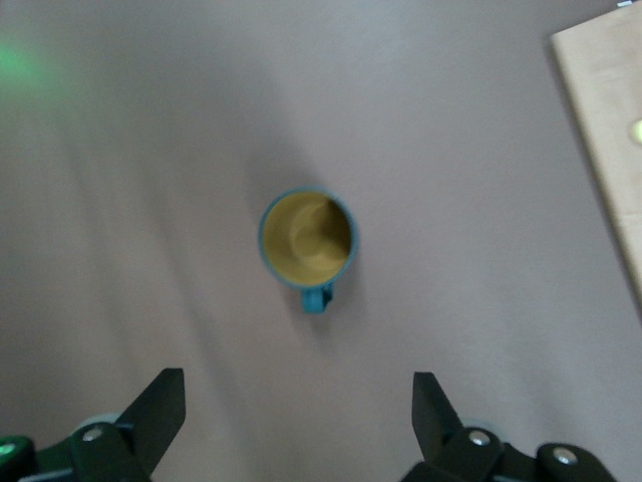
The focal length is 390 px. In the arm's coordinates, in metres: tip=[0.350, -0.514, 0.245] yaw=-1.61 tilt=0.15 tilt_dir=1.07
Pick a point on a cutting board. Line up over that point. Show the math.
Cutting board: at (613, 131)
Going straight down, the gripper lands at: (347, 299)
Gap right in the picture ≈ 0.251 m
Gap up in the picture ≈ 0.158 m
Picture right, in the arm's axes = (cos(yaw), sin(yaw)) = (cos(-1.61), sin(-1.61)) = (-0.039, -0.999)
Picture up, in the arm's axes = (-sin(yaw), cos(yaw)) = (0.999, -0.039)
Move = gap right × picture right + gap up × picture up = 0.251 × (-0.039, -0.999) + 0.158 × (0.999, -0.039) = (0.148, -0.257) m
New position = tip + move = (0.350, -0.514) + (0.148, -0.257) = (0.498, -0.771) m
Distance to move = √(0.148² + (-0.257)²) = 0.297 m
Lined up before the move (within 0.02 m)? 0.297 ≥ 0.02, so no
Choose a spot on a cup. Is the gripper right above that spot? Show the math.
Cup: at (308, 237)
Going straight down, the gripper lands at: (347, 299)
Gap right in the picture ≈ -0.039 m
Gap up in the picture ≈ 0.066 m
Picture right, in the arm's axes = (cos(yaw), sin(yaw)) = (cos(-1.61), sin(-1.61)) = (-0.039, -0.999)
Picture up, in the arm's axes = (-sin(yaw), cos(yaw)) = (0.999, -0.039)
Move = gap right × picture right + gap up × picture up = -0.039 × (-0.039, -0.999) + 0.066 × (0.999, -0.039) = (0.067, 0.036) m
New position = tip + move = (0.350, -0.514) + (0.067, 0.036) = (0.417, -0.478) m
Distance to move = √(0.067² + 0.036²) = 0.076 m
Lined up (within 0.02 m)? 0.076 ≥ 0.02, so no
